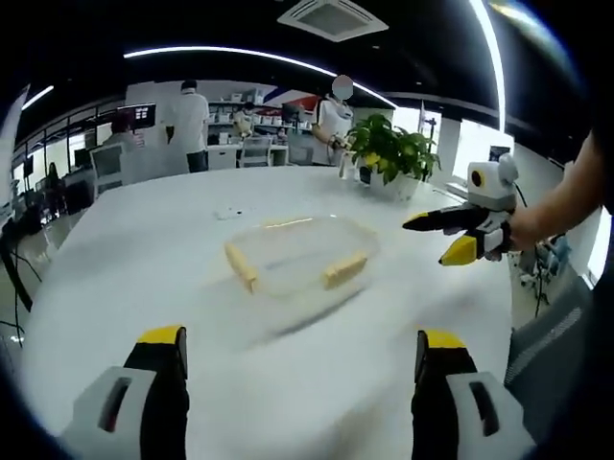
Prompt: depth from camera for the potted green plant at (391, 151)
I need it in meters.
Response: Depth: 0.626 m.

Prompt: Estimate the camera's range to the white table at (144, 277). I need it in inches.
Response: Looks like 8.9 in.

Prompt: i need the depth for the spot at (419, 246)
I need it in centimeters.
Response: The spot at (419, 246) sits about 41.4 cm away.

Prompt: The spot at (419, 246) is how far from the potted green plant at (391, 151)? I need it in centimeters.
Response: They're about 38.9 cm apart.

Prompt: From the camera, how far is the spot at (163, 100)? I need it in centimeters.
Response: About 274.5 cm from the camera.

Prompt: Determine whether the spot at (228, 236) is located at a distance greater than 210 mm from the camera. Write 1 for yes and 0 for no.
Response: 1

